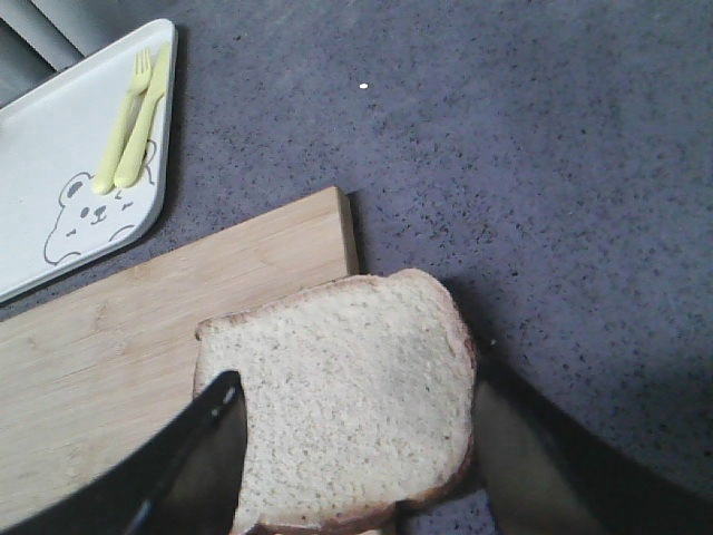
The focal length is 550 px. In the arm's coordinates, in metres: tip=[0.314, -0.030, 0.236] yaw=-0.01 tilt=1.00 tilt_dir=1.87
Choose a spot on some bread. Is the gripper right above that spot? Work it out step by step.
Bread: at (354, 367)
Going straight down, the gripper lands at: (512, 497)
Error right in the image: about -0.053 m
Error up in the image: about 0.051 m
Image right, in the arm's axes = (cos(yaw), sin(yaw)) = (cos(-0.01), sin(-0.01)) = (1.000, -0.010)
Image up, in the arm's axes = (-sin(yaw), cos(yaw)) = (0.010, 1.000)
Move = error right * image right + error up * image up = -0.053 * (1.000, -0.010) + 0.051 * (0.010, 1.000) = (-0.052, 0.052) m
New position = tip + move = (0.314, -0.030) + (-0.052, 0.052) = (0.262, 0.022) m
Length of the move = sqrt((-0.052)^2 + 0.052^2) = 0.074 m
Lined up (within 0.02 m)? 0.074 >= 0.02, so no
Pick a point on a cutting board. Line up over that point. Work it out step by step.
Cutting board: at (97, 361)
Going straight down, the gripper lands at: (512, 497)
Error right in the image: about -0.233 m
Error up in the image: about 0.092 m
Image right, in the arm's axes = (cos(yaw), sin(yaw)) = (cos(-0.01), sin(-0.01)) = (1.000, -0.010)
Image up, in the arm's axes = (-sin(yaw), cos(yaw)) = (0.010, 1.000)
Move = error right * image right + error up * image up = -0.233 * (1.000, -0.010) + 0.092 * (0.010, 1.000) = (-0.232, 0.094) m
New position = tip + move = (0.314, -0.030) + (-0.232, 0.094) = (0.082, 0.064) m
Length of the move = sqrt((-0.232)^2 + 0.094^2) = 0.250 m
Already lined up (within 0.02 m)? 0.250 >= 0.02, so no
